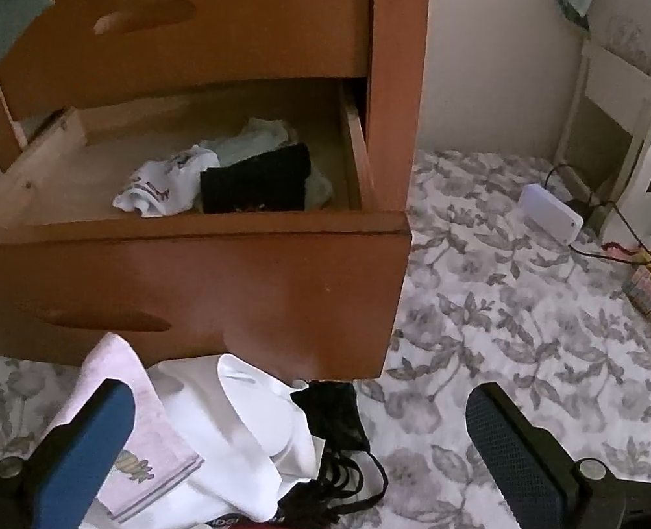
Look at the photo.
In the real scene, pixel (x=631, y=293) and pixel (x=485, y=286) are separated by 26.0 cm, point to point.
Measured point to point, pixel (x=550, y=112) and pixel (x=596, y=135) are 13.0 cm apart.
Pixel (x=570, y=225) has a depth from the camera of 53.9 cm.
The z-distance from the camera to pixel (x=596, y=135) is 68.7 cm.
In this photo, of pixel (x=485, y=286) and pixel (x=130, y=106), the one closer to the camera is pixel (x=130, y=106).
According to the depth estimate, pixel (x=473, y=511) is 31.2 cm from the camera.
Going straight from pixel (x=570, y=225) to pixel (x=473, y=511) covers 44.3 cm.
